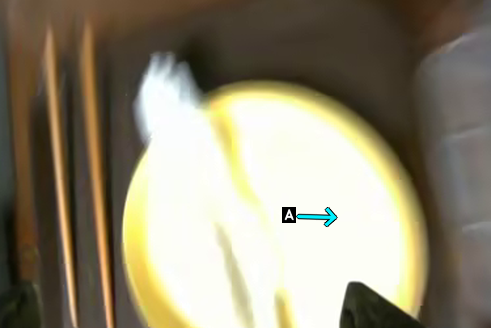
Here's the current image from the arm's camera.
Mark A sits 16.8 centimetres from the gripper's fingertips.
